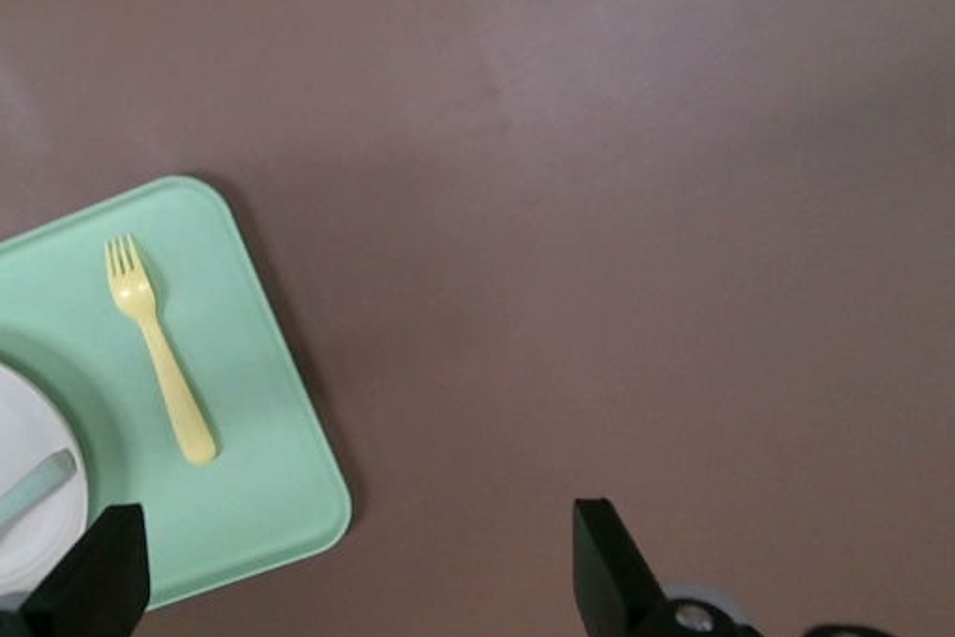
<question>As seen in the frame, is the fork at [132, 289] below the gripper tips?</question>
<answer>No.</answer>
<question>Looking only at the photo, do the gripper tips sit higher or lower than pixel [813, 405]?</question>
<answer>In the photo, the gripper tips appear lower than pixel [813, 405].</answer>
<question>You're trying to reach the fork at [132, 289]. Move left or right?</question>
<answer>The fork at [132, 289]? left.</answer>
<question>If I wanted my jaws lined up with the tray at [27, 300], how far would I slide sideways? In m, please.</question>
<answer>About 0.235 m left.</answer>
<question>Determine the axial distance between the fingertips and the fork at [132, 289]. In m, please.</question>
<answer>Roughly 0.300 m ahead of the tips.</answer>
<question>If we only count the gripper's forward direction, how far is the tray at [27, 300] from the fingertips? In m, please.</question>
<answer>The tray at [27, 300] is 0.308 m ahead.</answer>
